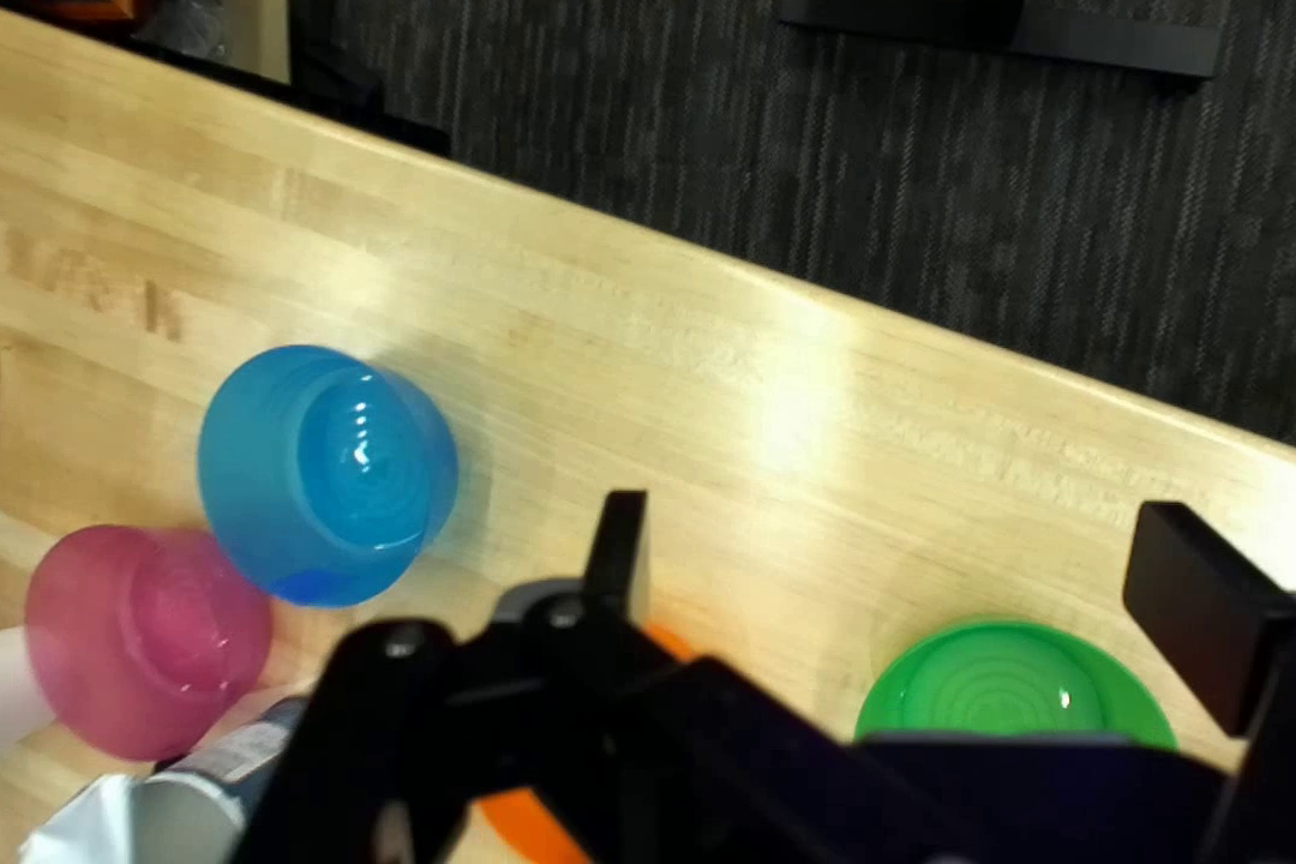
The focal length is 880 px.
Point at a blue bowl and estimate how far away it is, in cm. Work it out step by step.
Pixel: (324, 473)
Opposite edges: (276, 596), (367, 365)
Apparent size = √((367 − 276)² + (596 − 365)²) = 248 px
True size ≈ 11.6 cm
Depth = focal length × true size / apparent size = 880 × 11.6 / 248 = 41.2 cm
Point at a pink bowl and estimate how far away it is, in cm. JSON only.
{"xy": [155, 642], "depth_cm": 46.4}
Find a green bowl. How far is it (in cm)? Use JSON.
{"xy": [1000, 684], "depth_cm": 38.1}
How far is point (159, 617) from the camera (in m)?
0.461
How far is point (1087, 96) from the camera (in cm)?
108.3
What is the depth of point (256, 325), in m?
0.443
